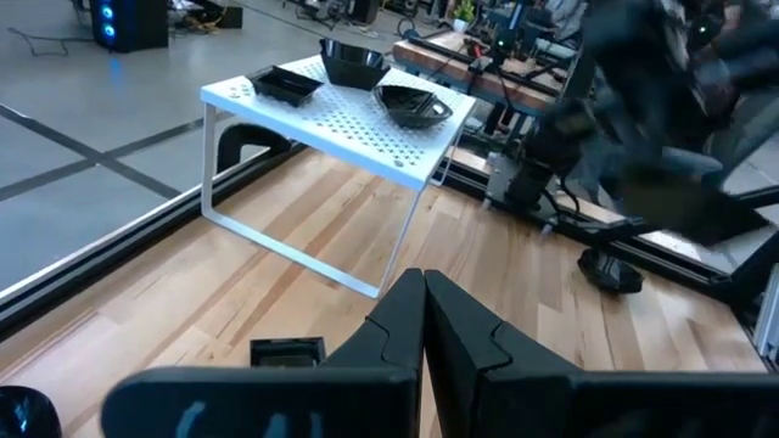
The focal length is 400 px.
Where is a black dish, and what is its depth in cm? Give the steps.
Position in the image: (356, 67)
Opposite edges: (321, 59), (384, 75)
Size in the image = √((384 − 321)² + (75 − 59)²) = 65 px
Actual size ≈ 7.6 cm
Distance from the camera = focal length × actual size / size in the image = 400 × 7.6 / 65 = 46.8 cm
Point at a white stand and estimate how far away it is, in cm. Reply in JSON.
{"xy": [342, 123], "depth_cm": 39.1}
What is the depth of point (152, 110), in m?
2.340
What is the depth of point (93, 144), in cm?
191.9
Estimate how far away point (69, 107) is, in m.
2.125
